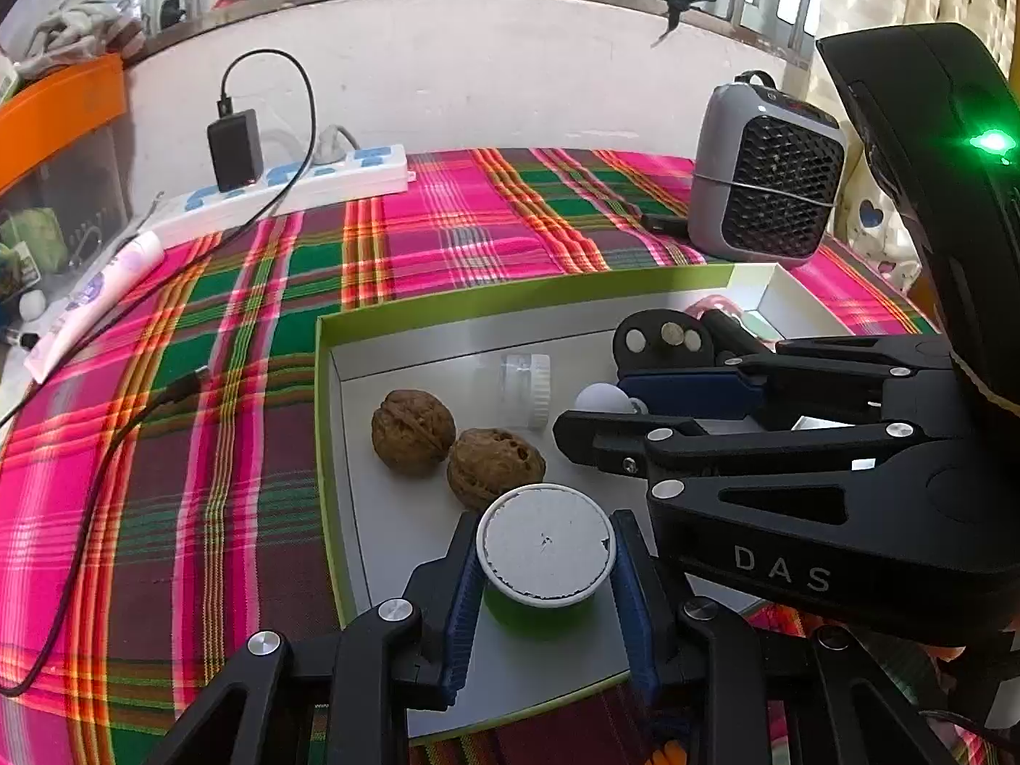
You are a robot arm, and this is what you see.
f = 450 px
### Determine whether the white lid at (544,537) is narrower than 5 centimetres.
Yes.

### If you stretched a string from the white lid at (544,537) straight to the grey heater at (769,161), how long would it be?
Approx. 27.2 centimetres.

### i need the depth for the white lid at (544,537)
Approx. 10.5 centimetres.

